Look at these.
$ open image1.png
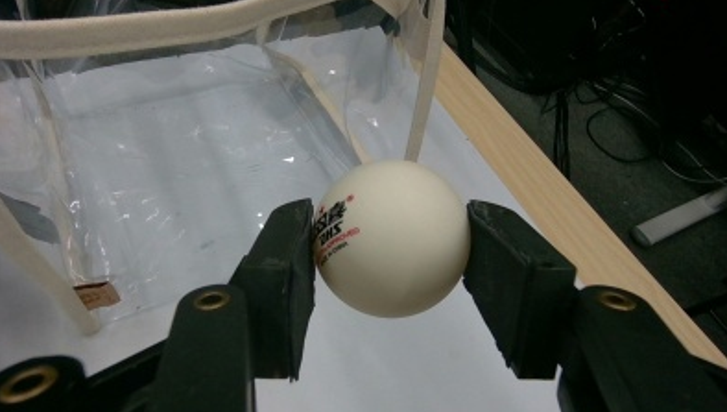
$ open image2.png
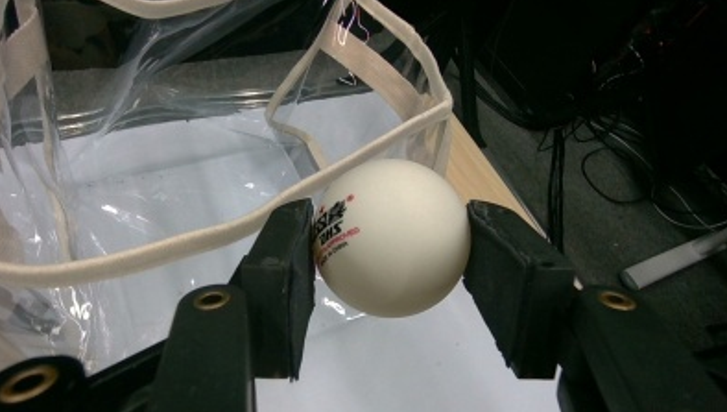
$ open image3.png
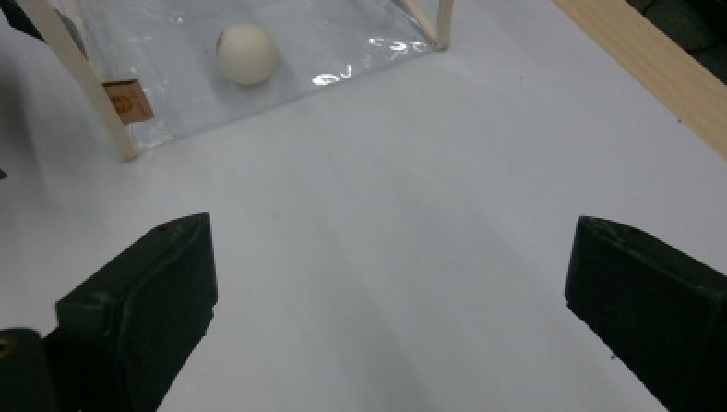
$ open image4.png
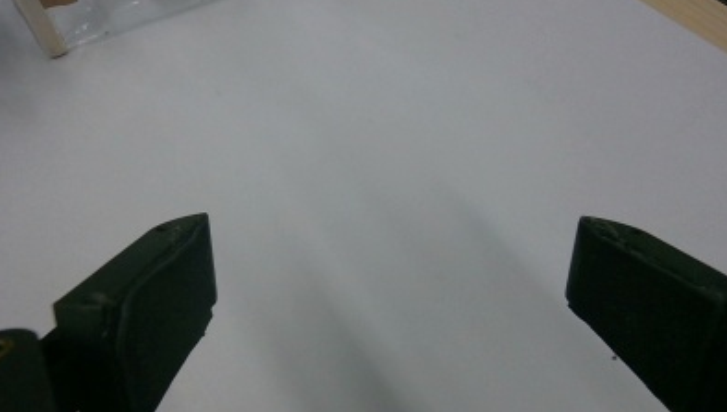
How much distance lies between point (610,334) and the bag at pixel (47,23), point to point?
29.7 centimetres
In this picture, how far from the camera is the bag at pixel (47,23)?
22.1 centimetres
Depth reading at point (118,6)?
26.4 centimetres
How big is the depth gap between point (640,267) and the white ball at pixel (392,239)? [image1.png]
31.8 centimetres
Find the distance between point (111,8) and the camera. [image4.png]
26.2 centimetres
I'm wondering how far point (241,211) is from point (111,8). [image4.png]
18.3 centimetres
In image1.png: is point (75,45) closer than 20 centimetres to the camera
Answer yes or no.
Yes
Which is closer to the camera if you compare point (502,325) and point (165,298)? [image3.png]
Point (165,298)
